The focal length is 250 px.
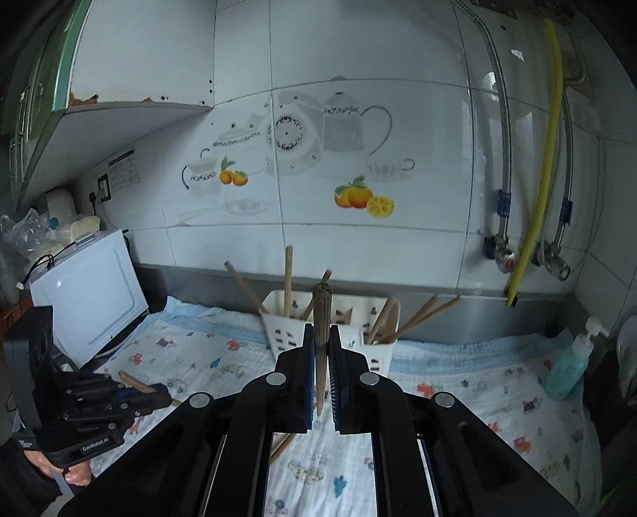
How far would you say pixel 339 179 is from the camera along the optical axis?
1.247 feet

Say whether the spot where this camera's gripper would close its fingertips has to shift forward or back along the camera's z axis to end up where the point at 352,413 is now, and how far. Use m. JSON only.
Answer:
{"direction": "back", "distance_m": 0.062}

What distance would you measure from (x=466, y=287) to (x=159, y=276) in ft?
2.441

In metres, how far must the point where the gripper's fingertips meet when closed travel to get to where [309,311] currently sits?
0.222

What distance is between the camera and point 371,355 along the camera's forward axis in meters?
0.324

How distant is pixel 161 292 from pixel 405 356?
2.154 feet

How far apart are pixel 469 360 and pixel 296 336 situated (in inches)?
12.99

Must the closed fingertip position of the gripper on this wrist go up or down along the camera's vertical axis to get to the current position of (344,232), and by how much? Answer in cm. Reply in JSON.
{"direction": "up", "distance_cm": 10.3}

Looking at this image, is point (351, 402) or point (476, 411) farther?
point (476, 411)

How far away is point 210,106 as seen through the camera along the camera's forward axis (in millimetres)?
352

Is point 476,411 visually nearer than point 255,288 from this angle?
Yes

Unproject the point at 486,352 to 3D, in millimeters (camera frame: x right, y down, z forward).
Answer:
(337, 164, 383)

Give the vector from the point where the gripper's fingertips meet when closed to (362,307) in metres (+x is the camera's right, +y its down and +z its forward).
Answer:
(0.065, 0.018, 0.228)

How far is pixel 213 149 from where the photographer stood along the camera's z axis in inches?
15.92

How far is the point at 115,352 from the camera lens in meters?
0.421

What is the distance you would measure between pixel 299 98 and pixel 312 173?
0.445 ft

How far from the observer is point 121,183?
505 millimetres

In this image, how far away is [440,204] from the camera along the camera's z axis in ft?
1.156

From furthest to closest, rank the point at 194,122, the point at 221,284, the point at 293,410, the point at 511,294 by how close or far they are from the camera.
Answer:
1. the point at 221,284
2. the point at 194,122
3. the point at 511,294
4. the point at 293,410

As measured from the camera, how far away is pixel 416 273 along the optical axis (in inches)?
16.41

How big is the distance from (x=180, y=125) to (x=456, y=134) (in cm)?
52.6

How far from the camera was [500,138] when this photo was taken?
26.8 cm

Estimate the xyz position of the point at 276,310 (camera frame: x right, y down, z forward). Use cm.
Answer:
(-6.5, 6.3, 38.3)

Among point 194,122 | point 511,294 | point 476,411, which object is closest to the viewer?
point 476,411

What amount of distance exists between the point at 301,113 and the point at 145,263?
24.12 inches

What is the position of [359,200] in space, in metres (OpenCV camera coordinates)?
(0.068, -0.116, 0.387)
